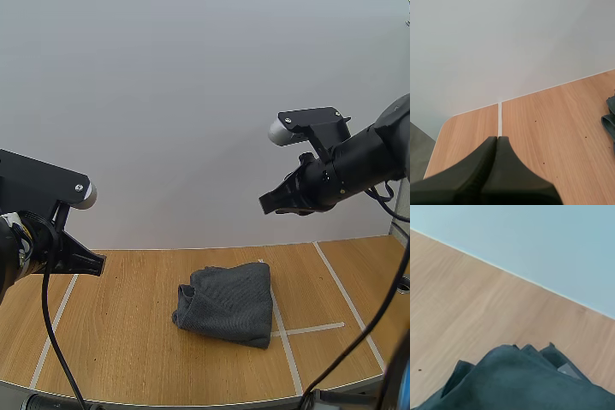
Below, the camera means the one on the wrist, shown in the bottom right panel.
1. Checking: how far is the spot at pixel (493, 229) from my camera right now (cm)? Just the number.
49.9
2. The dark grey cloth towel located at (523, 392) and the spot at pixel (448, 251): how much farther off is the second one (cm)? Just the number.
19.0
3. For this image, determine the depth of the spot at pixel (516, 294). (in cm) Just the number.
51.6
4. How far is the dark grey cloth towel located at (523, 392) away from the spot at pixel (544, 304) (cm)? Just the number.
15.2
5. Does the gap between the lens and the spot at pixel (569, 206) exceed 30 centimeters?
Yes.
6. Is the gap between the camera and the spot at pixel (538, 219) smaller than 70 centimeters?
Yes.
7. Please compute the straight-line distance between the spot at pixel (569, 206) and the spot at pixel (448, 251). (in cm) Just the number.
24.1
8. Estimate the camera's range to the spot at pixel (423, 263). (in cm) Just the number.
56.0
